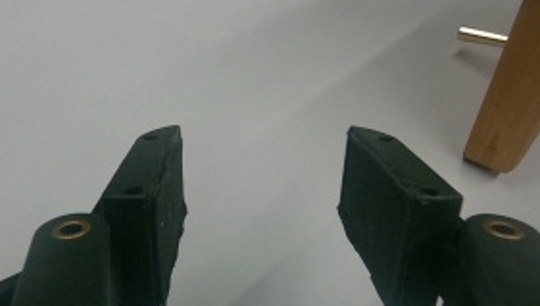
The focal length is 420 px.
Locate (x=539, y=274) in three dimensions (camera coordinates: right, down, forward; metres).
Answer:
(0.041, 0.019, 0.065)

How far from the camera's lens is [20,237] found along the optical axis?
136mm

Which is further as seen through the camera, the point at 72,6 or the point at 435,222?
the point at 72,6

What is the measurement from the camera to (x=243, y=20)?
25.6 cm

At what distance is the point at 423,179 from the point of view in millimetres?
84

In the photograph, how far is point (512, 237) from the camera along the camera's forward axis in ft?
0.241

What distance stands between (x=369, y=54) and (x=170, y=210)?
0.190m

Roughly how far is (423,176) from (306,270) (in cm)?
7.2

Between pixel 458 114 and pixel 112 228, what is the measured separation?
194 millimetres

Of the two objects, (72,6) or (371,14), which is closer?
(72,6)

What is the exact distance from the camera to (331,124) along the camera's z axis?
201 mm

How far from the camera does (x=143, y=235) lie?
0.077 m

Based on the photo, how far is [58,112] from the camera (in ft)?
0.592

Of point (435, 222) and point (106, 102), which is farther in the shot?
point (106, 102)

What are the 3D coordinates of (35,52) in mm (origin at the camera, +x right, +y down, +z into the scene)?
(-120, -51, 207)

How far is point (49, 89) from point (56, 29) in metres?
0.052

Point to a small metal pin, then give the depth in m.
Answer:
[483, 37], 0.268 m

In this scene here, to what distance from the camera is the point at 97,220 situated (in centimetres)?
7.5
